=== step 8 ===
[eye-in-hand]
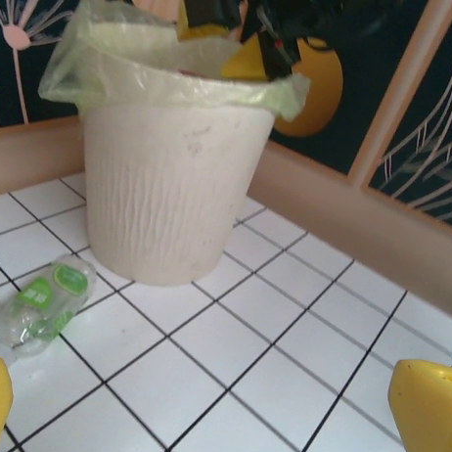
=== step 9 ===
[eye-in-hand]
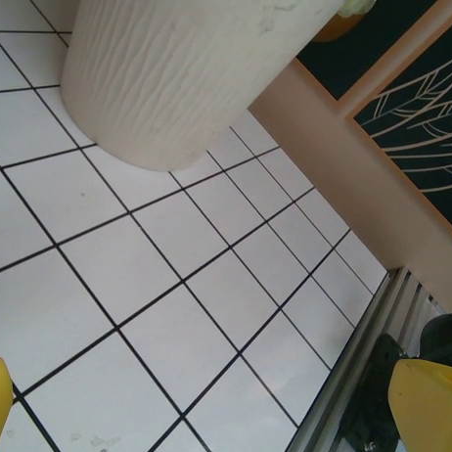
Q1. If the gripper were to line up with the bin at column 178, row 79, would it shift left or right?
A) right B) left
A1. B

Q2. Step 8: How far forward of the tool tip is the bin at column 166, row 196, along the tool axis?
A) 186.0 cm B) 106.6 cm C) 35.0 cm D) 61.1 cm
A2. C

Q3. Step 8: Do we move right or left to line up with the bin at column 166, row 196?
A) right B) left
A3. B

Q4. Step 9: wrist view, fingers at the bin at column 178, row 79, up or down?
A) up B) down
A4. A

